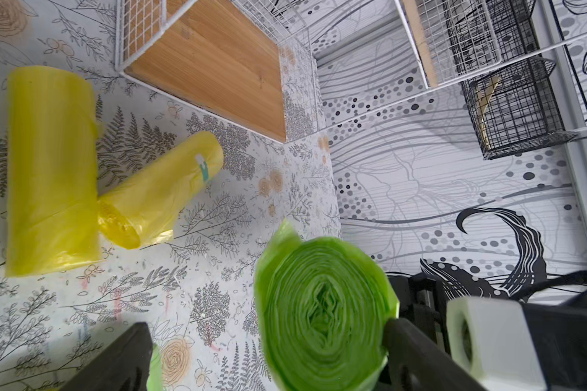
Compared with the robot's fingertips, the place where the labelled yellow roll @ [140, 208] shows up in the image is higher.
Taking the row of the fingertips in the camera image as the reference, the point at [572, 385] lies below it.
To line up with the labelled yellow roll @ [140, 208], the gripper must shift left.
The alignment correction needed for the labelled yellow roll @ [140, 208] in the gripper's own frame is 4.0 inches left and 0.9 inches down.
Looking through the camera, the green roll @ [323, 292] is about 3.8 inches away.
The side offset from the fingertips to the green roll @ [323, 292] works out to 0.9 inches right.
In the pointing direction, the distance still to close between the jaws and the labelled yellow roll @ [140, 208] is 4.6 inches.
